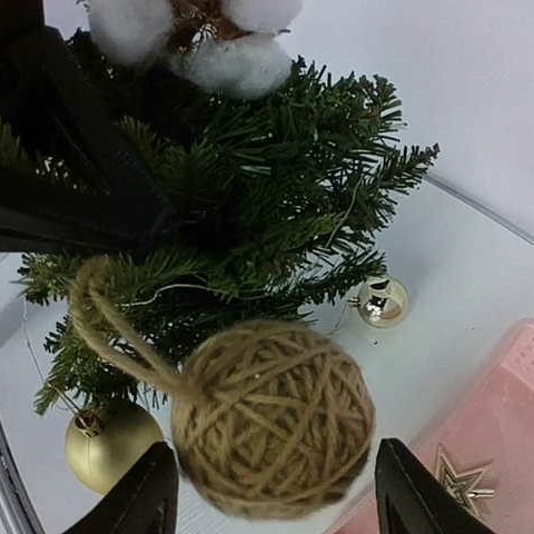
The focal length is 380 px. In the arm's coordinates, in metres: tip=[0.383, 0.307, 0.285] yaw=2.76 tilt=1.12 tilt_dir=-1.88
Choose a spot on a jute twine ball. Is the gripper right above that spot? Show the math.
Jute twine ball: pixel (273, 417)
Where the gripper would land: (277, 462)
Error right in the picture ~ 0.004 m
Error up in the picture ~ 0.006 m
Picture right, in the arm's axes = (cos(yaw), sin(yaw)) = (cos(2.76), sin(2.76)) = (-0.928, 0.372)
Picture up, in the arm's axes = (-sin(yaw), cos(yaw)) = (-0.372, -0.928)
Move = error right * picture right + error up * picture up = 0.004 * (-0.928, 0.372) + 0.006 * (-0.372, -0.928) = (-0.006, -0.004) m
Goal = tip + move = (0.383, 0.307) + (-0.006, -0.004) = (0.377, 0.303) m
Distance to move = sqrt((-0.006)**2 + (-0.004)**2) = 0.007 m
Lined up (within 0.02 m)? 0.007 < 0.02, so yes
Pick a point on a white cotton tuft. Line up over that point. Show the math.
White cotton tuft: pixel (129, 30)
Where the gripper would land: (277, 462)
Error right in the picture ~ -0.031 m
Error up in the picture ~ 0.103 m
Picture right, in the arm's axes = (cos(yaw), sin(yaw)) = (cos(2.76), sin(2.76)) = (-0.928, 0.372)
Picture up, in the arm's axes = (-sin(yaw), cos(yaw)) = (-0.372, -0.928)
Move = error right * picture right + error up * picture up = -0.031 * (-0.928, 0.372) + 0.103 * (-0.372, -0.928) = (-0.010, -0.107) m
Goal = tip + move = (0.383, 0.307) + (-0.010, -0.107) = (0.373, 0.200) m
Distance to move = sqrt((-0.010)**2 + (-0.107)**2) = 0.107 m
Lined up already (within 0.02 m)? 0.107 >= 0.02, so no
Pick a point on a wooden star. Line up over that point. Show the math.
Wooden star: pixel (461, 483)
Where the gripper would land: (277, 462)
Error right in the picture ~ 0.130 m
Error up in the picture ~ -0.001 m
Picture right, in the arm's axes = (cos(yaw), sin(yaw)) = (cos(2.76), sin(2.76)) = (-0.928, 0.372)
Picture up, in the arm's axes = (-sin(yaw), cos(yaw)) = (-0.372, -0.928)
Move = error right * picture right + error up * picture up = 0.130 * (-0.928, 0.372) + (-0.001) * (-0.372, -0.928) = (-0.120, 0.049) m
Goal = tip + move = (0.383, 0.307) + (-0.120, 0.049) = (0.263, 0.356) m
Distance to move = sqrt((-0.120)**2 + 0.049**2) = 0.130 m
Lined up already (within 0.02 m)? 0.130 >= 0.02, so no
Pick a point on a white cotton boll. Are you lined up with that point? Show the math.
White cotton boll: pixel (248, 67)
Where the gripper would land: (277, 462)
Error right in the picture ~ 0.001 m
Error up in the picture ~ 0.104 m
Picture right, in the arm's axes = (cos(yaw), sin(yaw)) = (cos(2.76), sin(2.76)) = (-0.928, 0.372)
Picture up, in the arm's axes = (-sin(yaw), cos(yaw)) = (-0.372, -0.928)
Move = error right * picture right + error up * picture up = 0.001 * (-0.928, 0.372) + 0.104 * (-0.372, -0.928) = (-0.040, -0.096) m
Goal = tip + move = (0.383, 0.307) + (-0.040, -0.096) = (0.343, 0.211) m
Distance to move = sqrt((-0.040)**2 + (-0.096)**2) = 0.104 m
Lined up (within 0.02 m)? 0.104 >= 0.02, so no
